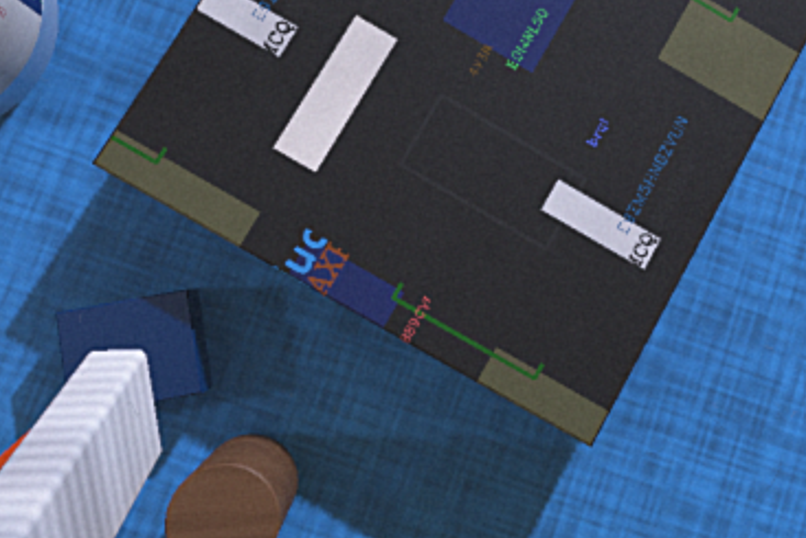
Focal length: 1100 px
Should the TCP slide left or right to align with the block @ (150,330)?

left

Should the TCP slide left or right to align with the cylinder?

left

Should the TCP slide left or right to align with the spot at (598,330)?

right

